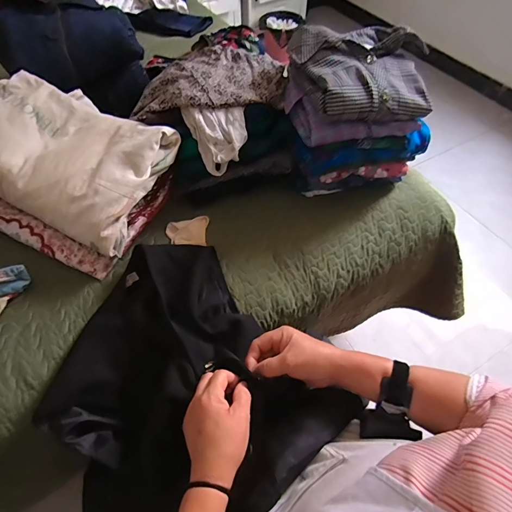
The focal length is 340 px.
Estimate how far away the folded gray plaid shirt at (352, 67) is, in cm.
61.8
